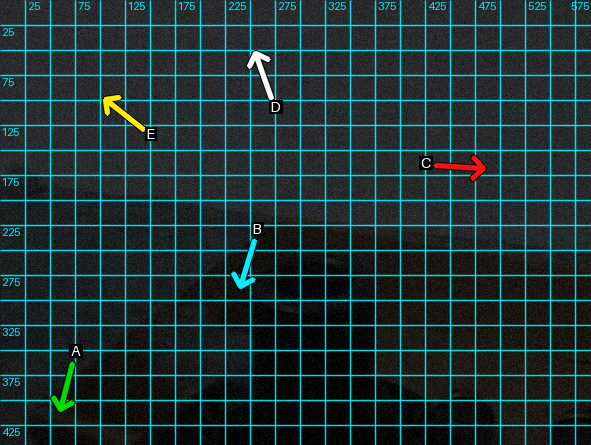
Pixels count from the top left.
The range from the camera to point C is 39.6 cm.
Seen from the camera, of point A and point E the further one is point E.
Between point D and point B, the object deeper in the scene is point D.
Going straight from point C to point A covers 26.4 cm.
